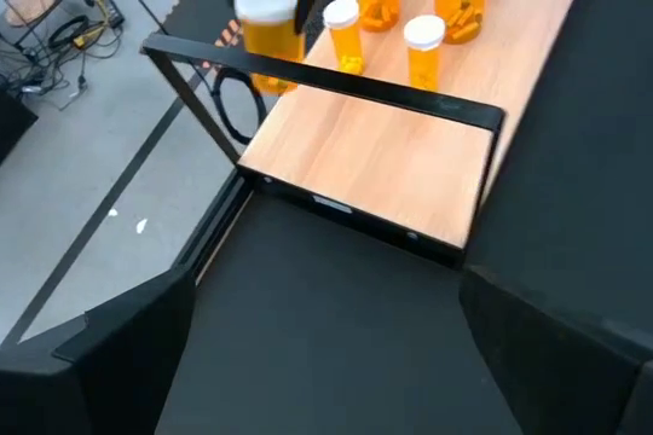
Q1. Camera's-eye view: which sideways move, right or left, would carry the gripper clear of the black frame bar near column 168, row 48?
A1. right

Q2. Dragging the black frame bar to the right in the image: toward the centre or away from the centre?
A2. toward the centre

Q3. Which of the image's two halves, right or left, should you print if you want the white cap near column 426, row 28 in the print?
A3. right

Q4. Would a small move of the gripper to the camera's left take it farther from the white cap near column 426, row 28?
A4. yes

